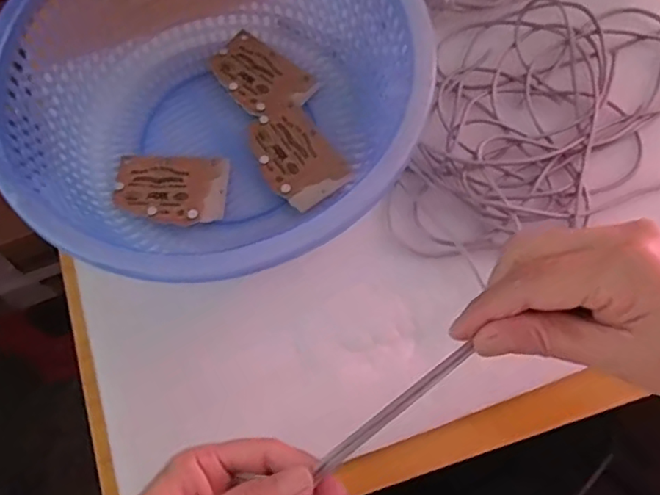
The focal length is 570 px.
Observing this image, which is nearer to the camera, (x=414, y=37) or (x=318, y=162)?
(x=414, y=37)

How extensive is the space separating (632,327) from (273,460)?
17.2 cm

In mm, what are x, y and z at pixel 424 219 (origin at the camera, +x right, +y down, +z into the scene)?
(71, -21, 435)

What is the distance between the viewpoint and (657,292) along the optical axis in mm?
233

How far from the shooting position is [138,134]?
479mm

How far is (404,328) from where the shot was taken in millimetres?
418

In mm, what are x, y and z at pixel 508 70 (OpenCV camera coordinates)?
(146, -145, 478)

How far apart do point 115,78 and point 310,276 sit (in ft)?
0.797

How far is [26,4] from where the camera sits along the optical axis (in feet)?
1.287

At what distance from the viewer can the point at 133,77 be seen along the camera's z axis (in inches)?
19.10

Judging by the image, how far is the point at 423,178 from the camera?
17.42 inches

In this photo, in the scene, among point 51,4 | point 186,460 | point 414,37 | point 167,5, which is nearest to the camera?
point 186,460

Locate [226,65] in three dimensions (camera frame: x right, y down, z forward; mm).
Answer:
(-89, -156, 485)

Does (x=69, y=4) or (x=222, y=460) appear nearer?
(x=222, y=460)

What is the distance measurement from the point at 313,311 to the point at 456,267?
0.109 metres

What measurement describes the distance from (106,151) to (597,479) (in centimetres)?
44.9

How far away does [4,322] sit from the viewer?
32.55 inches

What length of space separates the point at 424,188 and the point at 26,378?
0.715m

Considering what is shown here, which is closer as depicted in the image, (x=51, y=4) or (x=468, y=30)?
(x=51, y=4)

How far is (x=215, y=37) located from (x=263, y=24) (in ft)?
0.151

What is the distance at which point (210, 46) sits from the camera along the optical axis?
0.503m

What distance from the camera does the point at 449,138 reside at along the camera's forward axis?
0.454m

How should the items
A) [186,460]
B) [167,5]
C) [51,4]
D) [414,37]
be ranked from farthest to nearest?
[167,5], [51,4], [414,37], [186,460]
